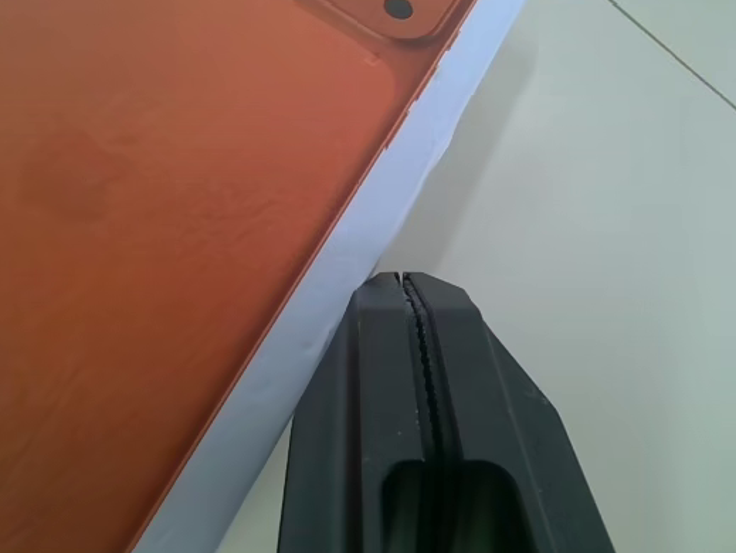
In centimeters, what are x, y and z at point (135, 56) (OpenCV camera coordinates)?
(-4.1, -3.9, 9.5)

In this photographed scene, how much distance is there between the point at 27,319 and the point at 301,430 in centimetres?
4.5

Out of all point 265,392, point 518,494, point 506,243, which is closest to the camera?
point 518,494

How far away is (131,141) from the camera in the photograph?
0.293ft

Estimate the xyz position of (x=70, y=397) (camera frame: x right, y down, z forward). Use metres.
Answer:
(-0.042, 0.017, 0.077)

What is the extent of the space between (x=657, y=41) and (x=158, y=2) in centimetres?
18.0

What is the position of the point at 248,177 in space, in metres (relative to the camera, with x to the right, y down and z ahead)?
(-0.020, -0.017, 0.093)

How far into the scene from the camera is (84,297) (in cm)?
8.1

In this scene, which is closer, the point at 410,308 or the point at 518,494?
the point at 518,494

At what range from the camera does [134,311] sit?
0.083 metres

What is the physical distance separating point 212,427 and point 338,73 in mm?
68

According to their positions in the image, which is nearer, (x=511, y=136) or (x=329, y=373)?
(x=329, y=373)

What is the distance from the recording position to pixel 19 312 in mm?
78

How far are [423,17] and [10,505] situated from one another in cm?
11.0

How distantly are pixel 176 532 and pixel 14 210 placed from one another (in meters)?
0.052

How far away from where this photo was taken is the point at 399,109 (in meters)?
0.106

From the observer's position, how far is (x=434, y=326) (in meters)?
0.076

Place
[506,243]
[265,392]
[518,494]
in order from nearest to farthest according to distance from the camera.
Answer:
[518,494] < [265,392] < [506,243]

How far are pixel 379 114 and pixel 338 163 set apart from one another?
1.4 cm

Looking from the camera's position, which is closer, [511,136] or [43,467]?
[43,467]

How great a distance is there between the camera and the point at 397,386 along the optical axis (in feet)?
0.217

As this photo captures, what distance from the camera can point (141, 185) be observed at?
0.088 m

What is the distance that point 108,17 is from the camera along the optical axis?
9.5cm
